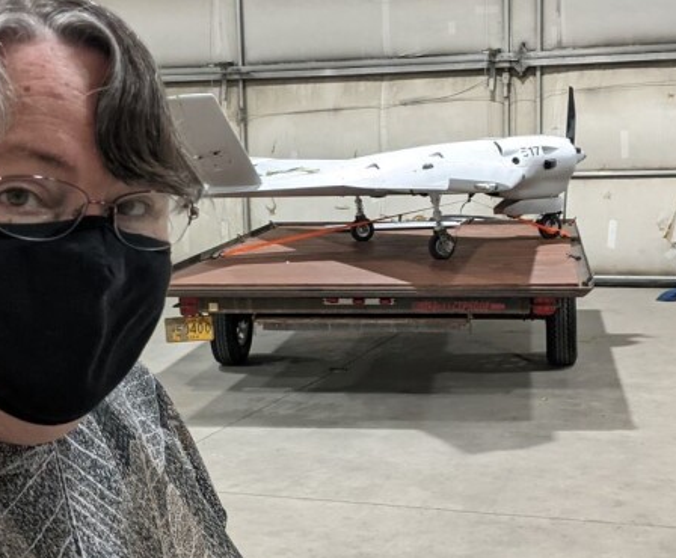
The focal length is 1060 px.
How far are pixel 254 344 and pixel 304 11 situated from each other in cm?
500

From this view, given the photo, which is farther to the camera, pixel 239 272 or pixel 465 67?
pixel 465 67

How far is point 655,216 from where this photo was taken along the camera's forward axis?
1202cm

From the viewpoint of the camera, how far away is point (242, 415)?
22.5 feet

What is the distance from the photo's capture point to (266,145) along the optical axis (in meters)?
12.7

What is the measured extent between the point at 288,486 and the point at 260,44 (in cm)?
817

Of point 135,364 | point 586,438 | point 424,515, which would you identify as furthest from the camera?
point 586,438

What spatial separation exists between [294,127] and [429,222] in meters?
2.09

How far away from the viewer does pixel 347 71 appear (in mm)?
12356

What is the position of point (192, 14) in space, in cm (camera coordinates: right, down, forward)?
(-177, -322, 1280)

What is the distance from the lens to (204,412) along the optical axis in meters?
6.97

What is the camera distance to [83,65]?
1052 mm

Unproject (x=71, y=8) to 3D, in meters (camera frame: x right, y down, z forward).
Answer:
(-0.27, -0.28, 1.06)

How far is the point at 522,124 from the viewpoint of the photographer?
477 inches

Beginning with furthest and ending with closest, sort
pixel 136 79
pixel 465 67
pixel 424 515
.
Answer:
pixel 465 67
pixel 424 515
pixel 136 79

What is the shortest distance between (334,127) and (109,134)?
1156 centimetres

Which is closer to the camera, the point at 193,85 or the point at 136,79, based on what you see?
the point at 136,79

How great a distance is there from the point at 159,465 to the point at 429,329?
556 centimetres

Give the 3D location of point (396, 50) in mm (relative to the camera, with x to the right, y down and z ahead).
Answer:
(650, -2619, 12336)

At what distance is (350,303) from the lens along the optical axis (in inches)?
266

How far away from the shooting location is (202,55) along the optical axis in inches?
505

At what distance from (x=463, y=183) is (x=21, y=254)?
7.07 meters

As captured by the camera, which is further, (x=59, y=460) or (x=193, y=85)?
(x=193, y=85)
